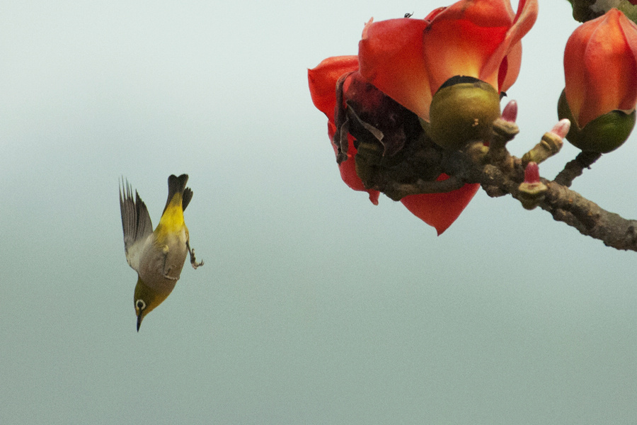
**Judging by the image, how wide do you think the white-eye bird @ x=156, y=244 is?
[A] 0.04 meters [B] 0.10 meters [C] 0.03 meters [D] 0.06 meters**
A

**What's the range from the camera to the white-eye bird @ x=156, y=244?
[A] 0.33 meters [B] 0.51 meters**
B

